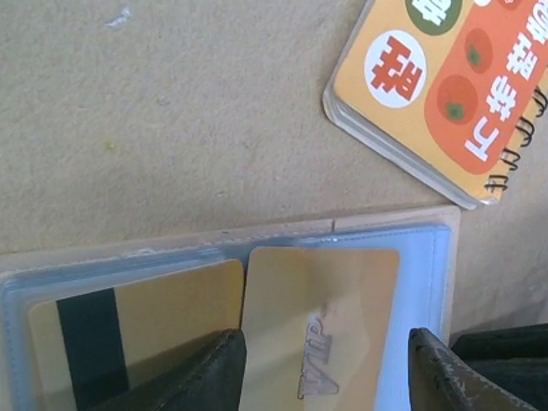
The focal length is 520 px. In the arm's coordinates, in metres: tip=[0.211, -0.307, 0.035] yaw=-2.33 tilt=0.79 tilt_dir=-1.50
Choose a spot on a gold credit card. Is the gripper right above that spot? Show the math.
Gold credit card: at (322, 315)
Spot straight below the gripper: (290, 317)
Gap right in the image ≈ 0.011 m
Gap up in the image ≈ -0.003 m
Image right, in the arm's axes = (cos(yaw), sin(yaw)) = (cos(-2.33), sin(-2.33)) = (-0.688, -0.725)
Image up, in the arm's axes = (-sin(yaw), cos(yaw)) = (0.725, -0.688)
Move = gap right × image right + gap up × image up = 0.011 × (-0.688, -0.725) + (-0.003) × (0.725, -0.688) = (-0.010, -0.006) m
Target = tip + move = (0.211, -0.307) + (-0.010, -0.006) = (0.201, -0.313) m
Distance to move = √((-0.010)² + (-0.006)²) = 0.012 m
Lined up (within 0.02 m)? 0.012 < 0.02, so yes
